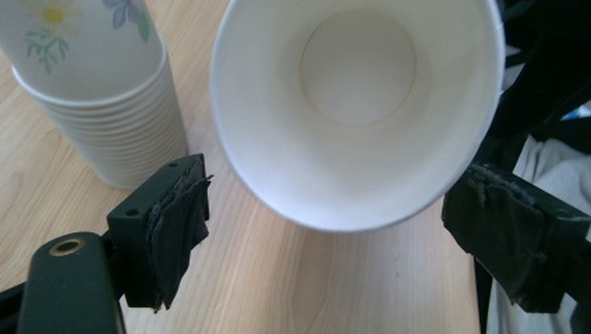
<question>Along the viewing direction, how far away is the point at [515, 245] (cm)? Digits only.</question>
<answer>7.2</answer>
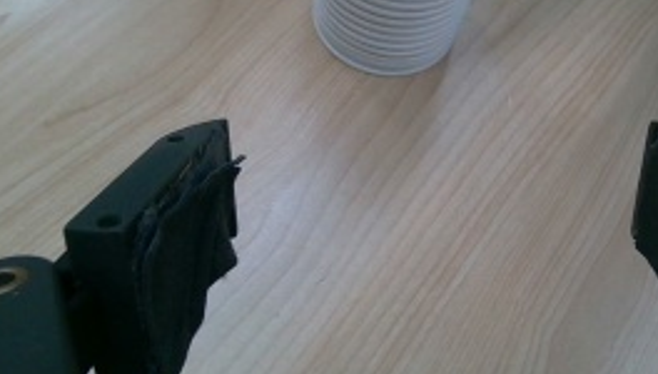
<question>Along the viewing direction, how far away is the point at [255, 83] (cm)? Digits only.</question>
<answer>24.6</answer>
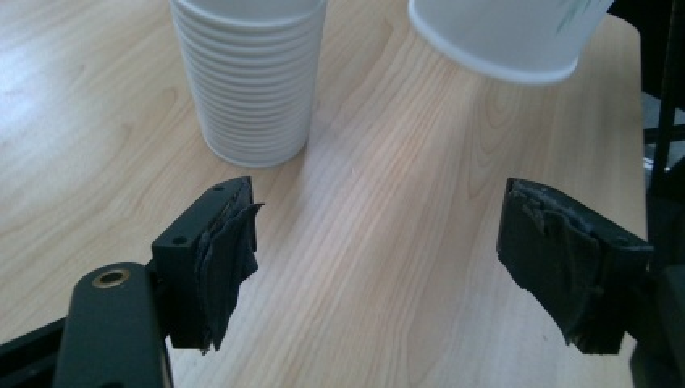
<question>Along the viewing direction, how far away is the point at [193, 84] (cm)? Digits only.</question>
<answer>18.8</answer>
